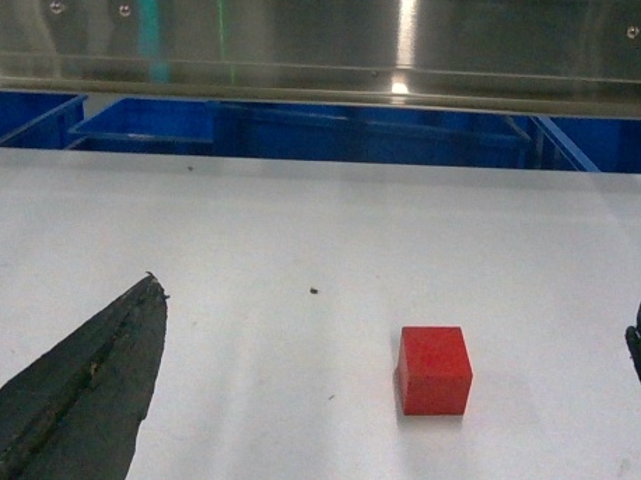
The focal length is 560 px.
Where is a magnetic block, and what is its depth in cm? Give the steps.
Position in the image: (435, 368)
Edge pixels: (434, 326), (434, 414)
Span in pixels = 414 − 326 = 88 px
Actual span ≈ 4.8 cm
Depth = focal length × actual span / span in pixels = 560 × 4.8 / 88 = 30.5 cm
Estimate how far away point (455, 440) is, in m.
0.303
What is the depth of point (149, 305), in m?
0.087
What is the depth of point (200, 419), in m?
0.310
